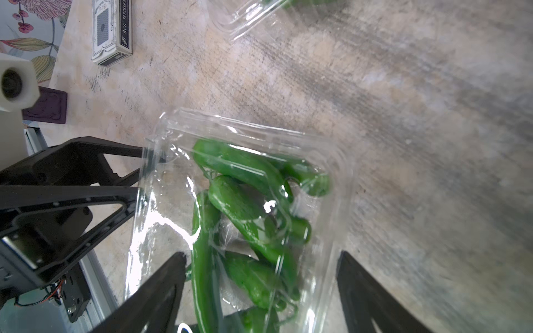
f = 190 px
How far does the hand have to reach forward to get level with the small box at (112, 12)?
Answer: 21.9cm
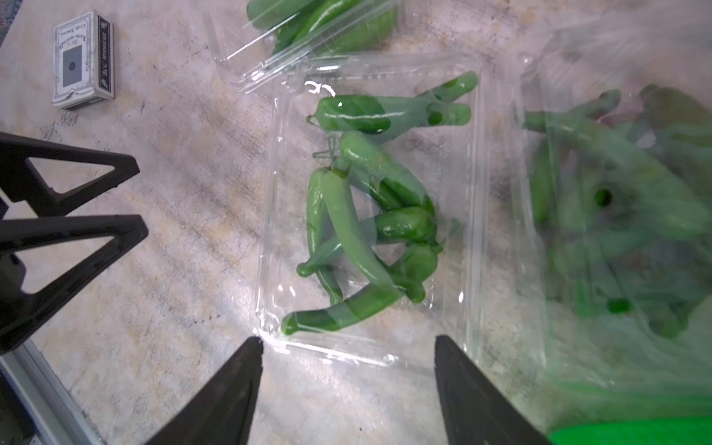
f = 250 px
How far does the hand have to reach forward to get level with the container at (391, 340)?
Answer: 7.1cm
